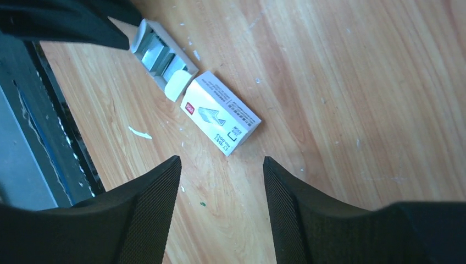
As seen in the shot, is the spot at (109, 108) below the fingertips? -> No.
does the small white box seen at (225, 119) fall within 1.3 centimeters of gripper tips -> No.
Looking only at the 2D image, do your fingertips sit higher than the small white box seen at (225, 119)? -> No.
